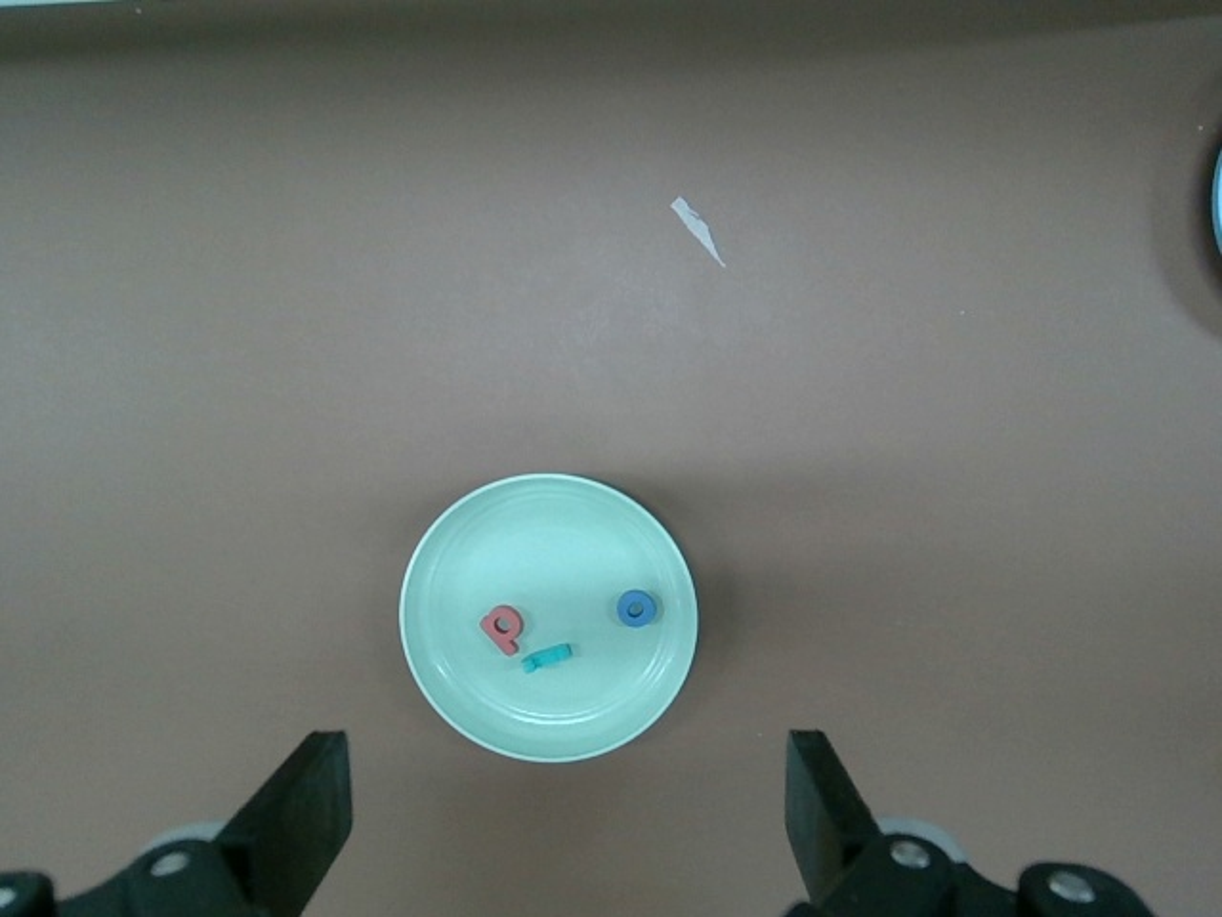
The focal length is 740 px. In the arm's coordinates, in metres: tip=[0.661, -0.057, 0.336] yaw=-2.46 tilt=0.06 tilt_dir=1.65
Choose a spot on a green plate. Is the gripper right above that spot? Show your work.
Green plate: at (554, 545)
Spot straight below the gripper: (618, 495)
Error right in the picture ≈ -0.044 m
Error up in the picture ≈ -0.037 m
Picture right, in the arm's axes = (cos(yaw), sin(yaw)) = (cos(-2.46), sin(-2.46)) = (-0.777, -0.630)
Picture up, in the arm's axes = (-sin(yaw), cos(yaw)) = (0.630, -0.777)
Move = error right × picture right + error up × picture up = -0.044 × (-0.777, -0.630) + (-0.037) × (0.630, -0.777) = (0.011, 0.056) m
Goal = tip + move = (0.661, -0.057) + (0.011, 0.056) = (0.672, -0.001) m
Distance to move = √(0.011² + 0.056²) = 0.057 m
Lined up (within 0.02 m)? 0.057 ≥ 0.02, so no
